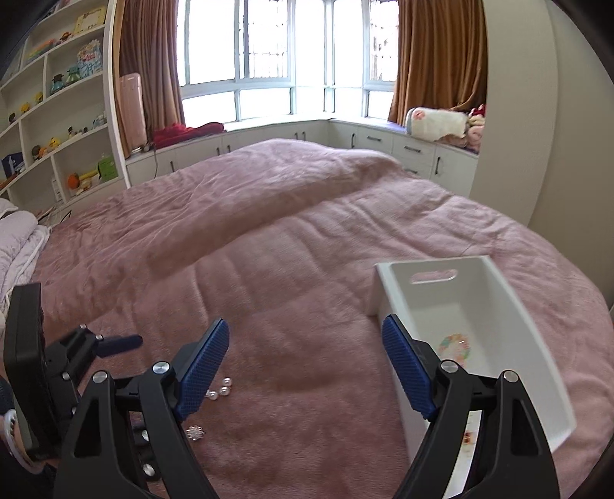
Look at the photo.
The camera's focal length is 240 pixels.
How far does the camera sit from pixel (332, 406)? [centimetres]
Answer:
About 22.8cm.
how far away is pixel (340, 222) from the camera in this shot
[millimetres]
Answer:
About 485mm.
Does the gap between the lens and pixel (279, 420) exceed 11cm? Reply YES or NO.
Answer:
YES.
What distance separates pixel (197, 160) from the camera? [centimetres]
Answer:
About 141.6cm.
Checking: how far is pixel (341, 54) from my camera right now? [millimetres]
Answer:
About 2048mm.
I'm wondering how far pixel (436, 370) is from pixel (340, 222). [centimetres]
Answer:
About 42.9cm.
